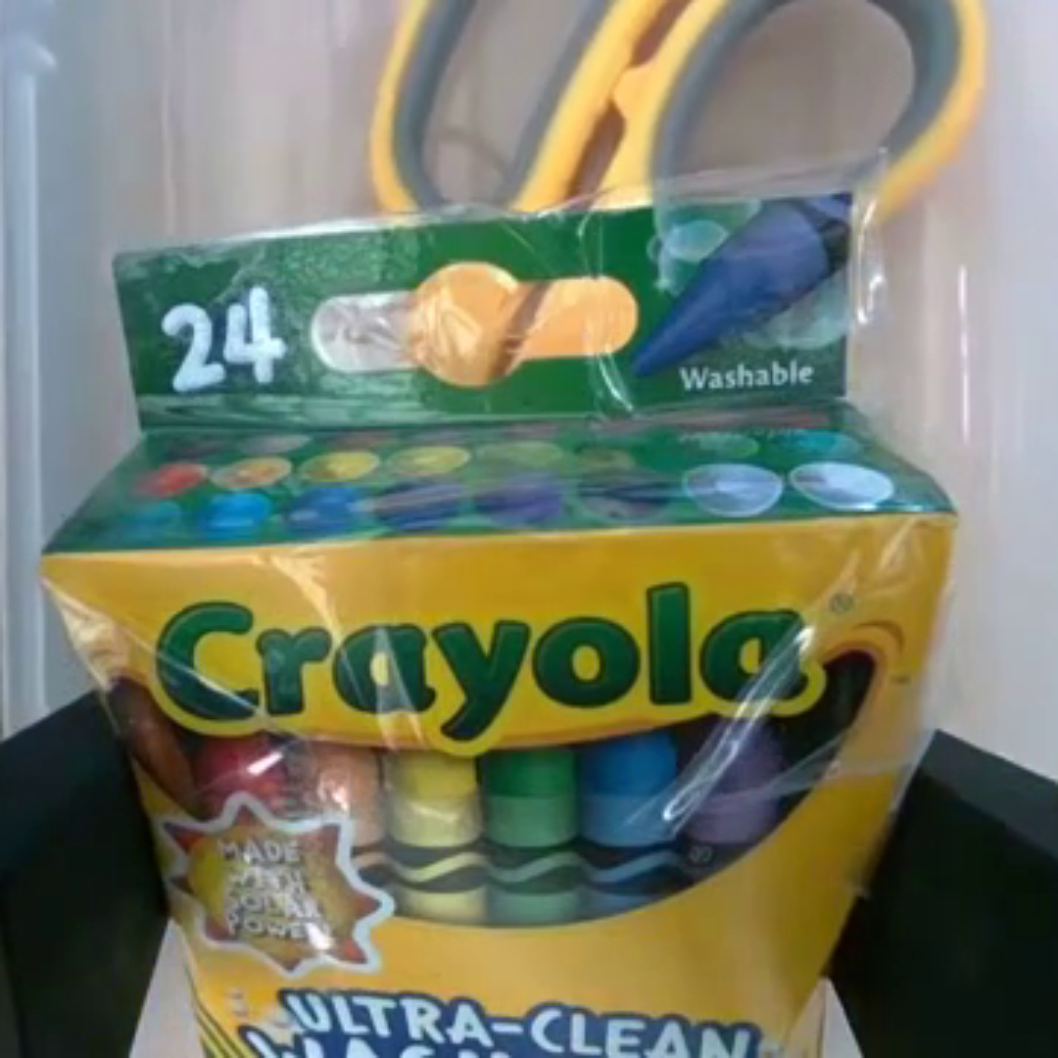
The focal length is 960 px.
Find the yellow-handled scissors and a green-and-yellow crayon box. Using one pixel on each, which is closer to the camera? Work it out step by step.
Yellow-handled scissors: pixel (659, 89), depth ≈ 13.0 cm
Green-and-yellow crayon box: pixel (506, 650), depth ≈ 7.3 cm
Comparison: 7.3 < 13.0
Closer to the camera: green-and-yellow crayon box
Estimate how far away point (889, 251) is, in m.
0.13
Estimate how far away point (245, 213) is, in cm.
15.2
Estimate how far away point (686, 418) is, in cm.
8.7
